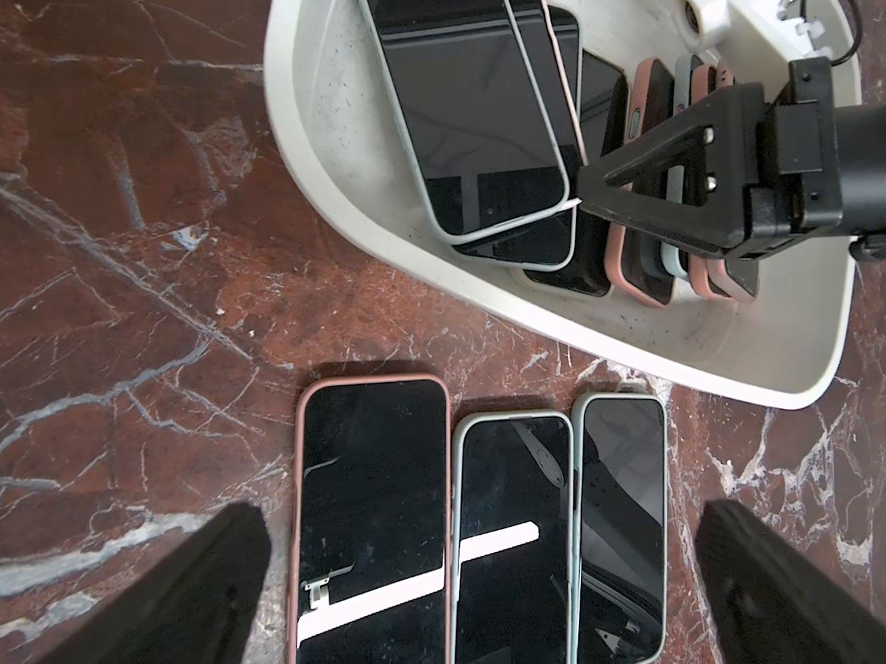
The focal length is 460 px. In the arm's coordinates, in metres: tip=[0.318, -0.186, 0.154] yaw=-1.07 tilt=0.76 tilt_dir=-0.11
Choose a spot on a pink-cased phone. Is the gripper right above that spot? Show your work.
Pink-cased phone: at (391, 378)
Going straight down, the gripper lands at: (344, 421)
Error right in the image ~ 0.022 m
Error up in the image ~ 0.018 m
Image right, in the arm's axes = (cos(yaw), sin(yaw)) = (cos(-1.07), sin(-1.07)) = (0.480, -0.877)
Image up, in the arm's axes = (-sin(yaw), cos(yaw)) = (0.877, 0.480)
Move = error right * image right + error up * image up = 0.022 * (0.480, -0.877) + 0.018 * (0.877, 0.480) = (0.026, -0.011) m
Target = tip + move = (0.318, -0.186) + (0.026, -0.011) = (0.344, -0.197) m
Length of the move = sqrt(0.026**2 + (-0.011)**2) = 0.028 m
Lined up (within 0.02 m)? 0.028 >= 0.02, so no
